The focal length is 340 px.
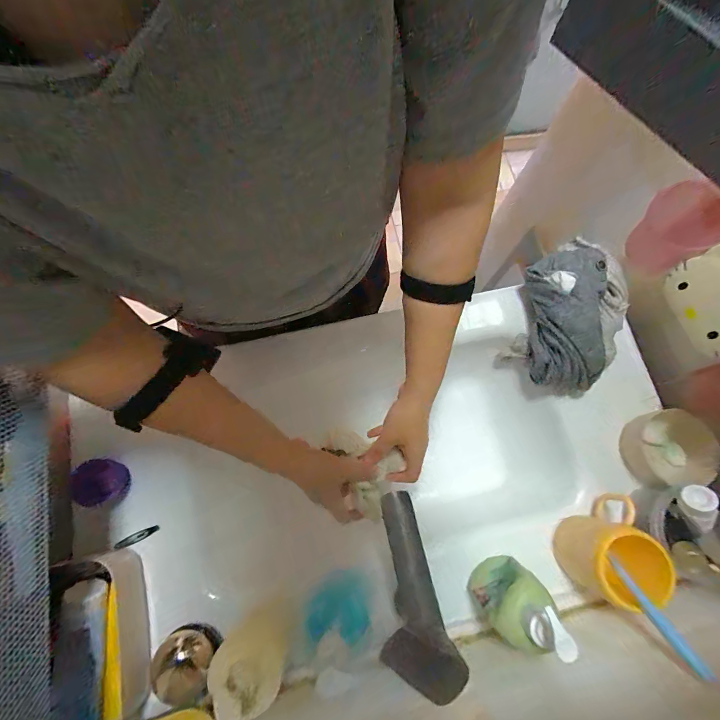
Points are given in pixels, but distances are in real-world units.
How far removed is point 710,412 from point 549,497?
0.236m

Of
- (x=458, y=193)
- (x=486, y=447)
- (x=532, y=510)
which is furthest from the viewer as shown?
(x=486, y=447)

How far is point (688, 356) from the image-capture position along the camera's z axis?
473 millimetres

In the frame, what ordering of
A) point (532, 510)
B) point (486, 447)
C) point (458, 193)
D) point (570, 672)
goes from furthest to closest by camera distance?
point (486, 447) > point (532, 510) > point (570, 672) > point (458, 193)

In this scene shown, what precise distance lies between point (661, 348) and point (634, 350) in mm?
42

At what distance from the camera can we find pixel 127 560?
472 mm

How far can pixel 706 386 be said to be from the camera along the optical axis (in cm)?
45.4

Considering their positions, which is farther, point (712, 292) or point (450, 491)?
point (450, 491)

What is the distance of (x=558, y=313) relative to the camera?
0.490 m

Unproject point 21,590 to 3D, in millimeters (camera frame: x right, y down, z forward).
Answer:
(-295, 201, 296)

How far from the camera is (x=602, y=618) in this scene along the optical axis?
0.433m

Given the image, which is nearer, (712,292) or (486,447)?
(712,292)

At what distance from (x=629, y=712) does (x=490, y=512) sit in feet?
0.817

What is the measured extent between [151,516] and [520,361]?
2.037 ft

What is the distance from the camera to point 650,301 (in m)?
0.511

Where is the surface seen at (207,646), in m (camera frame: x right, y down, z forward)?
(-0.192, 0.361, 0.427)

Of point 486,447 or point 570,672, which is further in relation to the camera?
point 486,447

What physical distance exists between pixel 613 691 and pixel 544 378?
1.237 feet

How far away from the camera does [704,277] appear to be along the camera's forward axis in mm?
427

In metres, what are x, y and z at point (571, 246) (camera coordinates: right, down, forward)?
(0.354, -0.189, 0.568)

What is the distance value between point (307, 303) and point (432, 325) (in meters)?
0.167

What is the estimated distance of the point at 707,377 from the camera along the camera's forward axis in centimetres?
44.9

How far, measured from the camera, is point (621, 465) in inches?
20.29
